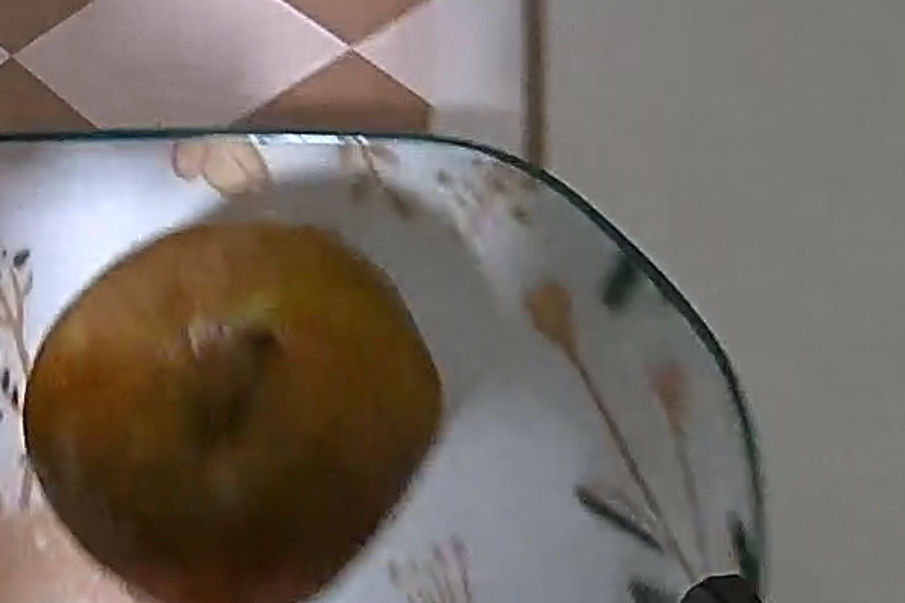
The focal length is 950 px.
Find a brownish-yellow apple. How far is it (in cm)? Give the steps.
Location: (231, 414)
Opposite edges: (97, 562), (365, 256)
Span in the image = √((365 − 97)² + (562 − 256)²) = 407 px
Real span ≈ 5.9 cm
Depth = focal length × real span / span in the image = 950 × 5.9 / 407 = 13.8 cm
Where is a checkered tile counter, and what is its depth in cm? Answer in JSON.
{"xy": [53, 8], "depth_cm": 21.1}
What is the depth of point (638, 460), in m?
0.160
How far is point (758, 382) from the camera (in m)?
0.174
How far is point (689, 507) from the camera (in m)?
0.152
